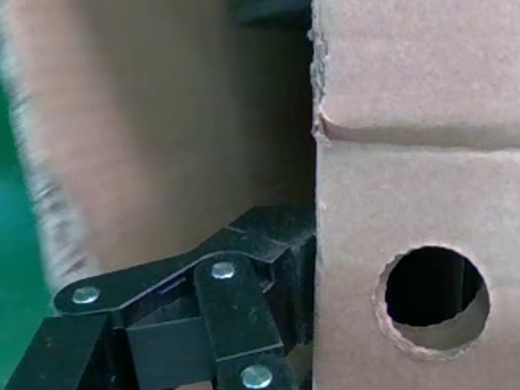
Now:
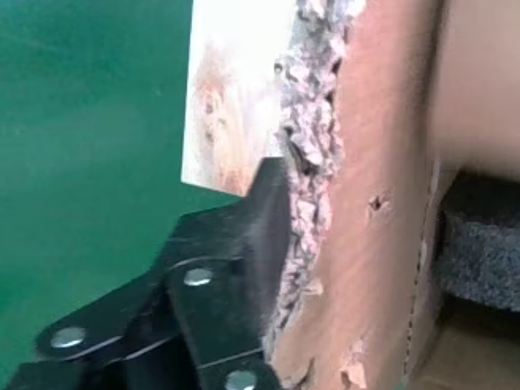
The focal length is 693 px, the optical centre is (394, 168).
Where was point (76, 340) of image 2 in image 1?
on the gripper
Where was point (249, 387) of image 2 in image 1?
on the gripper
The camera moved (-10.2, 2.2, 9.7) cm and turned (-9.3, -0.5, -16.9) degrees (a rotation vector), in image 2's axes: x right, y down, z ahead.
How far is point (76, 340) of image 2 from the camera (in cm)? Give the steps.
Same point in image 1: it moves with the camera, so can't triangulate
Depth by eye ≈ 10.3 cm
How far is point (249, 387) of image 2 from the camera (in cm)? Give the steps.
Same point in image 1: it moves with the camera, so can't triangulate
Depth by eye ≈ 9.3 cm
